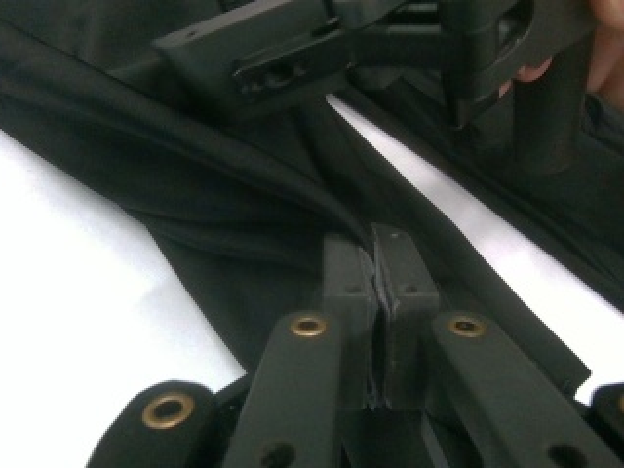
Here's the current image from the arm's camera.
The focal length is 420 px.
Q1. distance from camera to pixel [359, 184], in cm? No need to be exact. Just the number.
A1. 17

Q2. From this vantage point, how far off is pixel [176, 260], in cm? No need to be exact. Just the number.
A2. 13

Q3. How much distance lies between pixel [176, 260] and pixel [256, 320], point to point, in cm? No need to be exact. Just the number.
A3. 3

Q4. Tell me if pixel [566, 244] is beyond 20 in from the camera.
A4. No

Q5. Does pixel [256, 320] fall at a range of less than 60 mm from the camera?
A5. No

